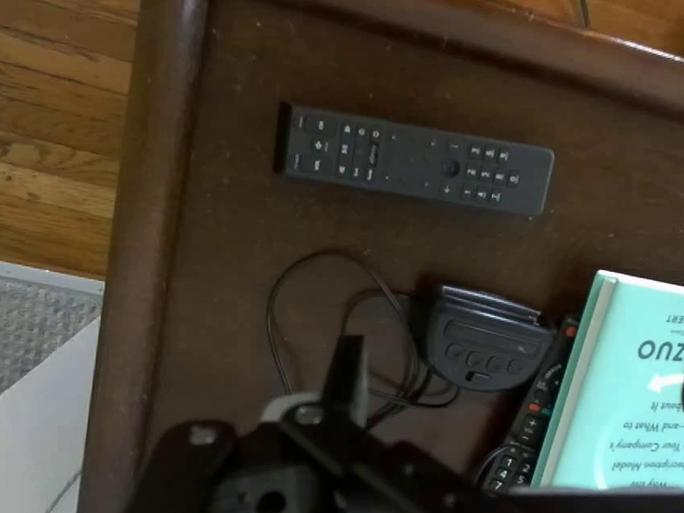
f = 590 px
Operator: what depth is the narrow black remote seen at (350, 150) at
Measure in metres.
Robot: The camera is 0.377 m from the narrow black remote seen at (350, 150).
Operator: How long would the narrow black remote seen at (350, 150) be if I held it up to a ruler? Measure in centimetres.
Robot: About 17.7 cm.
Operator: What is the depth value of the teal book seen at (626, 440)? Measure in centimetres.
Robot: Looks like 42.4 cm.
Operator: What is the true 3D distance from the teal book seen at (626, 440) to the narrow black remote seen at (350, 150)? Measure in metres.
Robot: About 0.279 m apart.
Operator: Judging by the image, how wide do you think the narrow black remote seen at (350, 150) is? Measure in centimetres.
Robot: My estimate is 4.4 cm.
